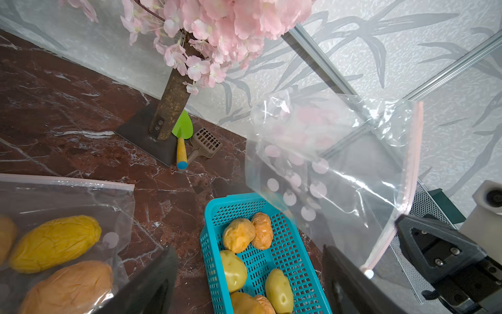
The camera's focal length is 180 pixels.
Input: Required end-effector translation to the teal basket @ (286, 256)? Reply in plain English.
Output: To bring the fingertips to the teal basket @ (286, 256), the gripper must move 9.9 centimeters to the right, 35.1 centimeters down and 24.5 centimeters forward.
